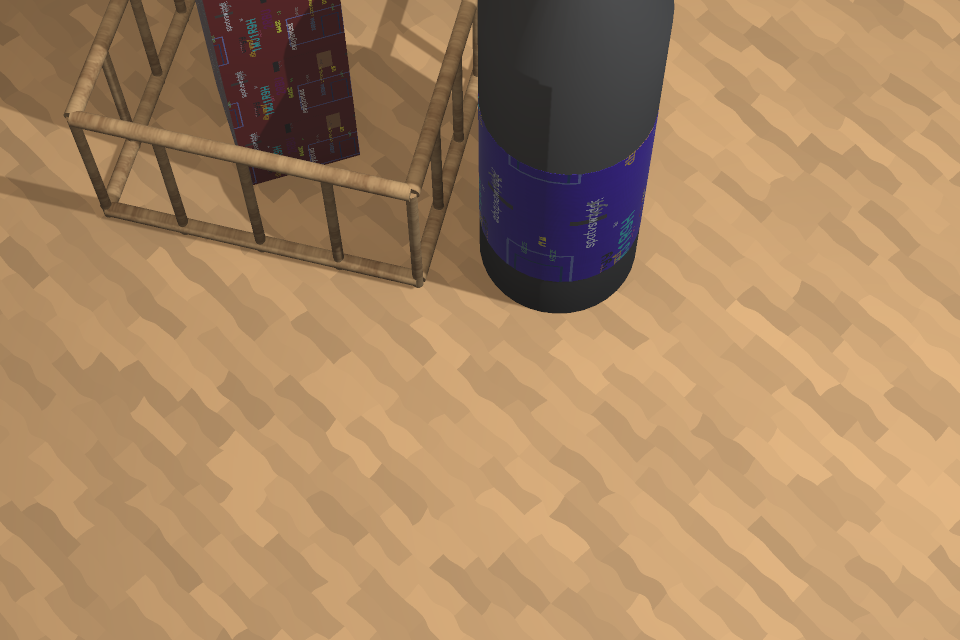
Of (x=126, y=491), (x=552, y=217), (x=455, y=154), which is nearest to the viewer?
(x=552, y=217)

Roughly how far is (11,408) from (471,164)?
0.29 meters

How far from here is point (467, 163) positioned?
1046mm

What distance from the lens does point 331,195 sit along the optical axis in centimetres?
94.1

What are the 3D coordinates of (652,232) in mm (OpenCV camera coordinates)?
(97, -49, 1027)

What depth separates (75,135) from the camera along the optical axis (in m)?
0.95

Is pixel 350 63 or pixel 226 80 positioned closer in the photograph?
pixel 226 80

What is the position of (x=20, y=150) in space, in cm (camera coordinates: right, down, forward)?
(-26.5, -9.8, 105.1)

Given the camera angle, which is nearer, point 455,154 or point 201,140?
point 201,140

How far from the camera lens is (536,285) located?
978 mm

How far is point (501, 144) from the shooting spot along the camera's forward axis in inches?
34.20

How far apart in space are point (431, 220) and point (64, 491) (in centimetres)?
24.8

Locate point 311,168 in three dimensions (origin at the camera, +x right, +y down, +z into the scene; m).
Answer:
(-0.085, -0.077, 0.921)

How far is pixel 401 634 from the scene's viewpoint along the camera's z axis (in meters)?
0.93

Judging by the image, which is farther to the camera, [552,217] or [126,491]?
[126,491]

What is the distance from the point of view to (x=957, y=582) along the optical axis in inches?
37.01

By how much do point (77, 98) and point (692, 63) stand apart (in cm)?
36.1

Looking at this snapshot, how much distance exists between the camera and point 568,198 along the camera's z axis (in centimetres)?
88.6

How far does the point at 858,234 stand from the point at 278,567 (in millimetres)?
372

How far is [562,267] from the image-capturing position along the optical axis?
954 mm

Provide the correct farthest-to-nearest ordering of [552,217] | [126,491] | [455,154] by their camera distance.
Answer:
[455,154] > [126,491] > [552,217]

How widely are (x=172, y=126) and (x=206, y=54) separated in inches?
2.05

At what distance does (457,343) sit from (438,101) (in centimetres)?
13.9
